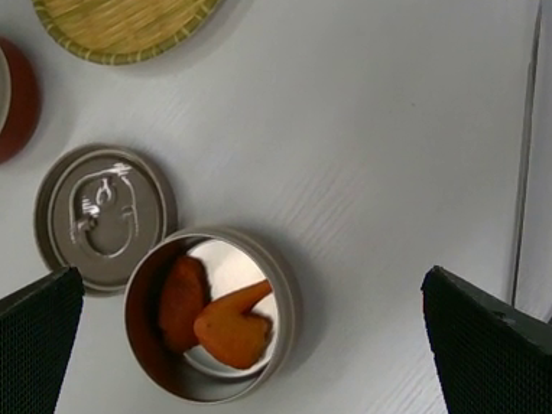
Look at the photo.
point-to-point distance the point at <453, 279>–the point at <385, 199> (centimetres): 24
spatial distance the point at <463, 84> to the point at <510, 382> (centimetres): 30
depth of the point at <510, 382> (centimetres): 10
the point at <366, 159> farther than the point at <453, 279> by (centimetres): 25
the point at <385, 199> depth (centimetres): 38
